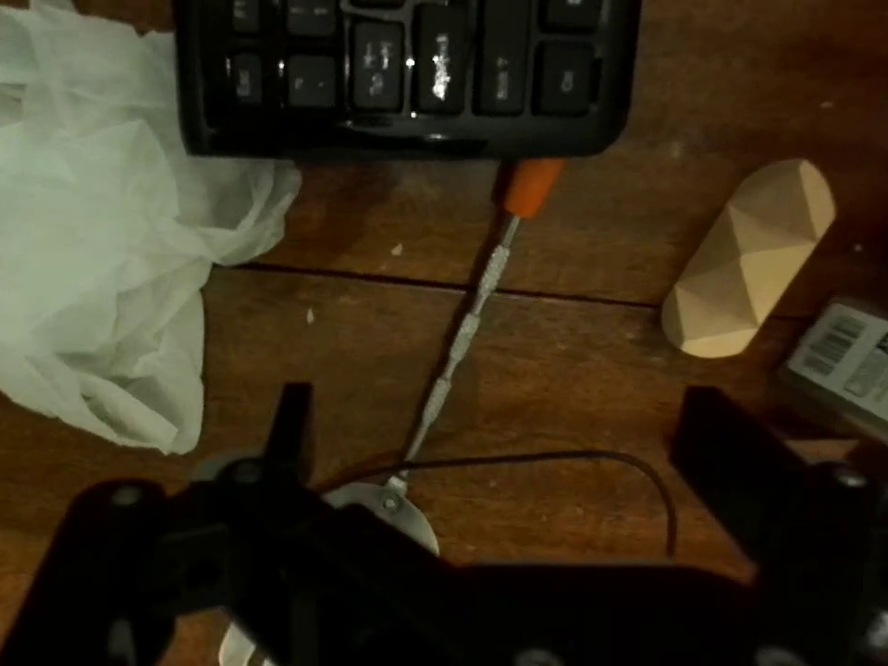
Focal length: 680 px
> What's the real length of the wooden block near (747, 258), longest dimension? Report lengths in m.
0.075
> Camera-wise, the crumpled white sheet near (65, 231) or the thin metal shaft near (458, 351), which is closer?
crumpled white sheet
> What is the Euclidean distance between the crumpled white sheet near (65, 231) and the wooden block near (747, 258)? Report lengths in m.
0.230
